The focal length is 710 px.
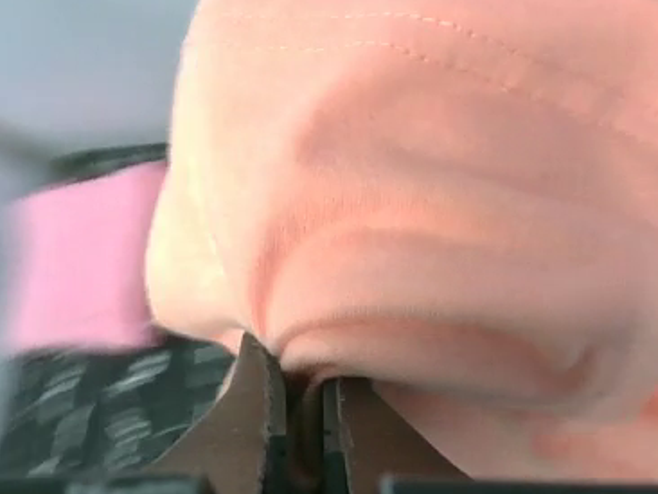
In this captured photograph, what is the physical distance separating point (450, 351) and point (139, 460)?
69.6 centimetres

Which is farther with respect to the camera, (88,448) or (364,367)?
(88,448)

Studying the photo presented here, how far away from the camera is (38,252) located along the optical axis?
920mm

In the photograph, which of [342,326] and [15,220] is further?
[15,220]

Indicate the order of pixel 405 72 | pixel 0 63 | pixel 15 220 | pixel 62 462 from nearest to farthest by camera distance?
1. pixel 405 72
2. pixel 0 63
3. pixel 62 462
4. pixel 15 220

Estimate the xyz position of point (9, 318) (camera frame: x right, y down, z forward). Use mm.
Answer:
(-415, 94, 905)

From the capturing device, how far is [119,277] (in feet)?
2.681

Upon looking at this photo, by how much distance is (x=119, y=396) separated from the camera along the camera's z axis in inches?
31.21

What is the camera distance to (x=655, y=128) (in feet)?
0.491

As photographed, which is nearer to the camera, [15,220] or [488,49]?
[488,49]

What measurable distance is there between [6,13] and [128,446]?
17.90 inches

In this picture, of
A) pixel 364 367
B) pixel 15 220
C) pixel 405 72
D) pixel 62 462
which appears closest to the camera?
pixel 364 367

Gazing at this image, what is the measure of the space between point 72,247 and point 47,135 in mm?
163

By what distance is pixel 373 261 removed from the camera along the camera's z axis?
0.121 m

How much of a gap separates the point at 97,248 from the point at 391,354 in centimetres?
79.5

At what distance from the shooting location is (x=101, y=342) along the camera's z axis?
82.1 cm

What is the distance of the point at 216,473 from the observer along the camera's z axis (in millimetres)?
76

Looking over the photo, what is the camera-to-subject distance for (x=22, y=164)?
912 millimetres

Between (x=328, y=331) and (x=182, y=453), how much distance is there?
3.9 cm

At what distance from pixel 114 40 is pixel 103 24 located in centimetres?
2.9

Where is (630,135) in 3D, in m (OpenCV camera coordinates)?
(0.064, -0.024, 0.150)

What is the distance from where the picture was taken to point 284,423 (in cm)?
9.4

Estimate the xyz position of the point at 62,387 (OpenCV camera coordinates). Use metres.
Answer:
(-0.328, 0.172, 0.854)
